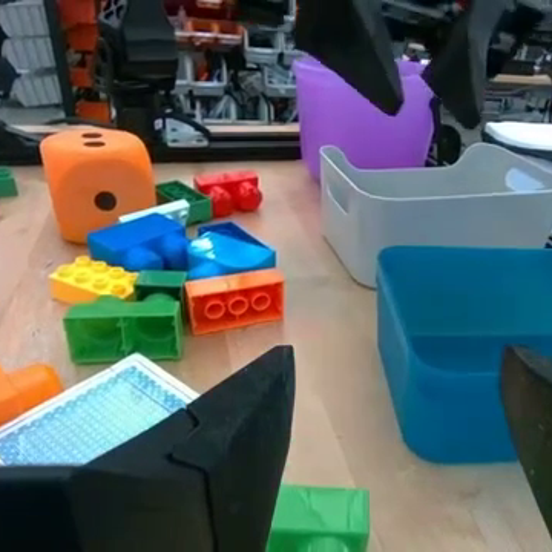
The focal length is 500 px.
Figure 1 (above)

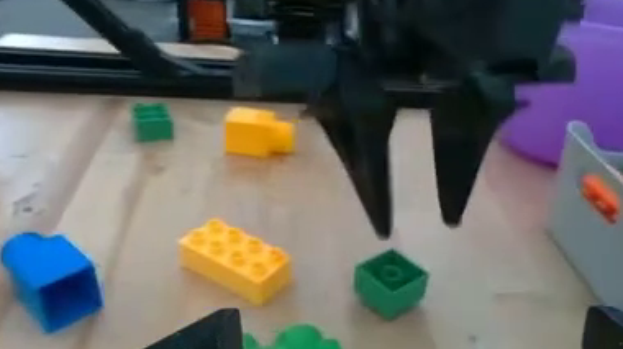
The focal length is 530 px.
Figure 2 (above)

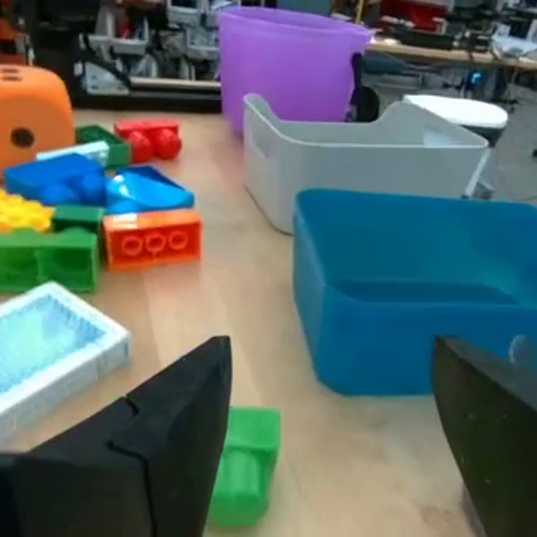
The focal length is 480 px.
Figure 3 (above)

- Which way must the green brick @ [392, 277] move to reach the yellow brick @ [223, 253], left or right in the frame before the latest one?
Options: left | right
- left
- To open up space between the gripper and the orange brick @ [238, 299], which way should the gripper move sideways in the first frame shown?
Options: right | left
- right
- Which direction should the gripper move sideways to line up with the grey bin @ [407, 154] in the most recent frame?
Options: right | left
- right
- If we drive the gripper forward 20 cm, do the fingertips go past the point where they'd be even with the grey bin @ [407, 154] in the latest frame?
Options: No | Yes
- No
